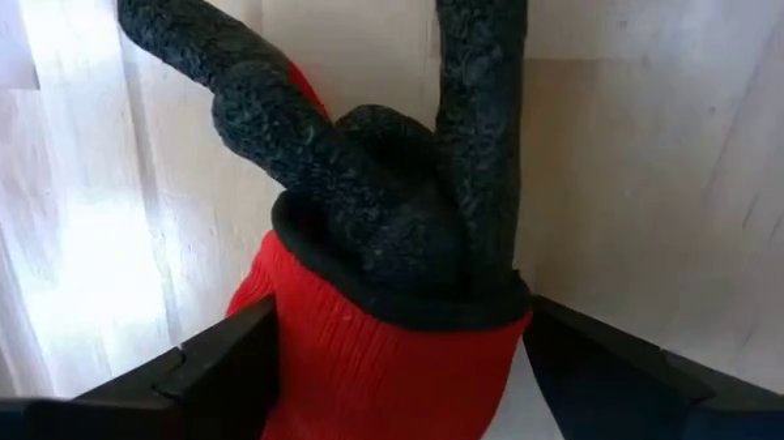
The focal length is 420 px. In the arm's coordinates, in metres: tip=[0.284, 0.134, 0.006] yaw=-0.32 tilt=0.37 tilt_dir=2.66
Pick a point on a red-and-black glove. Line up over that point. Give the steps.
Red-and-black glove: pixel (379, 263)
Going straight down, the gripper lands at: (408, 312)
Gap right in the picture: about 0.003 m
Gap up in the picture: about 0.024 m
Picture right, in the arm's axes = (cos(yaw), sin(yaw)) = (cos(-0.32), sin(-0.32)) = (0.949, -0.315)
Picture up, in the arm's axes = (-sin(yaw), cos(yaw)) = (0.315, 0.949)
Move = gap right * picture right + gap up * picture up = 0.003 * (0.949, -0.315) + 0.024 * (0.315, 0.949) = (0.010, 0.022) m
Goal = tip + move = (0.284, 0.134) + (0.010, 0.022) = (0.294, 0.156) m
Distance to move = sqrt(0.010^2 + 0.022^2) = 0.024 m
Lined up before moving (within 0.02 m)? 0.024 >= 0.02, so no
